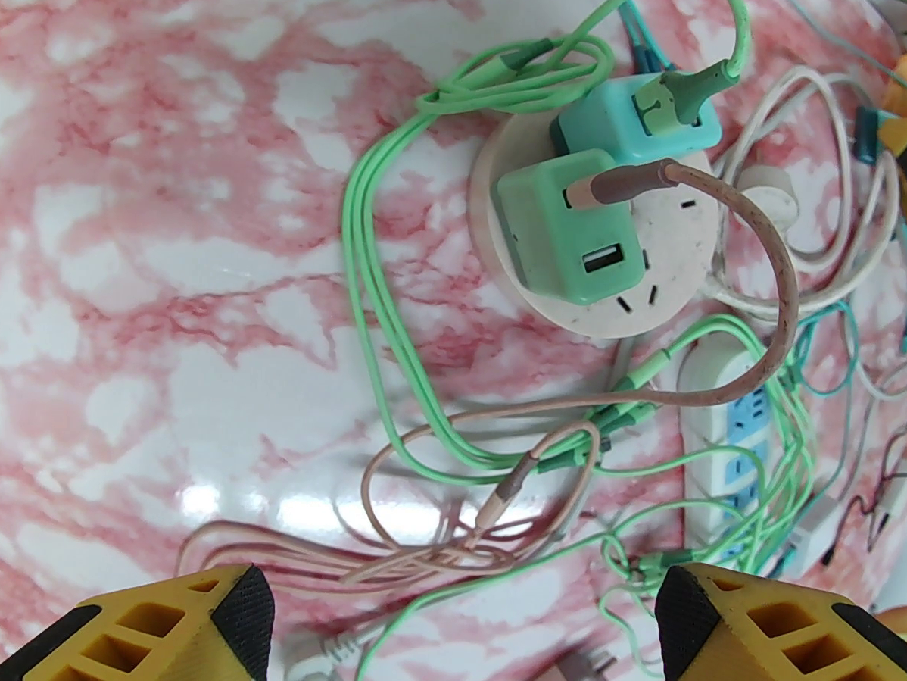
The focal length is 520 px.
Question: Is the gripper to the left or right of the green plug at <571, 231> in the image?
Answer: left

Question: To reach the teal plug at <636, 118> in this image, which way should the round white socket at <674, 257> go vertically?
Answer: up

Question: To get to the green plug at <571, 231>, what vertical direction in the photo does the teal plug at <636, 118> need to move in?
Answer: down

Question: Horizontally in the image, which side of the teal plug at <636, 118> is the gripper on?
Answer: left

